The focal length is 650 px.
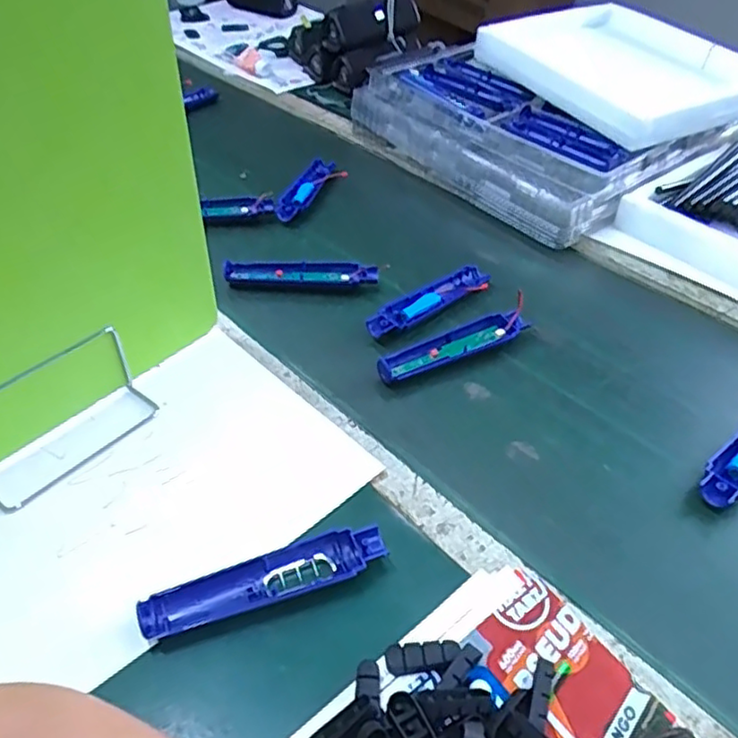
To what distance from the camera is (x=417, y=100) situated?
3.145 ft

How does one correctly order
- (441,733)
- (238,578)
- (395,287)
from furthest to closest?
(395,287)
(238,578)
(441,733)

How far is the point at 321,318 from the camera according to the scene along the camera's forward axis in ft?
2.409

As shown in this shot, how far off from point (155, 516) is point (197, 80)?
90.0 centimetres

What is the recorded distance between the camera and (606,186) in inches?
31.73

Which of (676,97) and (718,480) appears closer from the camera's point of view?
(718,480)

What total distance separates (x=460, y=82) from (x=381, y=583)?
0.845 m

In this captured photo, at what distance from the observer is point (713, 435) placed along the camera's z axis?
59.3cm

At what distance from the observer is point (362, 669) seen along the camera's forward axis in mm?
409

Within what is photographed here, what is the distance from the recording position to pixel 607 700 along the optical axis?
1.315 feet

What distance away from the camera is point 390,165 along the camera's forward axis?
0.992 metres

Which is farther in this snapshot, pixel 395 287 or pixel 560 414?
pixel 395 287

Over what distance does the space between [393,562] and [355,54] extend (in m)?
0.983

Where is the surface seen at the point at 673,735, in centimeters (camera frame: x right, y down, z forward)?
(18.3, 22.0, 38.8)

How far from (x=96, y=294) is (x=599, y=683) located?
494 mm

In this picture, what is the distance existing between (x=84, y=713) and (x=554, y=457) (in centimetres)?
41.2

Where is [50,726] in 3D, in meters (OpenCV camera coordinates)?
(-0.141, 0.158, 0.286)

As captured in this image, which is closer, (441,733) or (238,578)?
(441,733)

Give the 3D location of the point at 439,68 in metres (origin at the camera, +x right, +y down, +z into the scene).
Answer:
(0.115, -0.492, 1.058)

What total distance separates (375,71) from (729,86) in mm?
547

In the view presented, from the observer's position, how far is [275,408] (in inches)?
23.20

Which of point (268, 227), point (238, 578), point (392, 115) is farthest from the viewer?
point (392, 115)

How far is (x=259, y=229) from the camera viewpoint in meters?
0.836
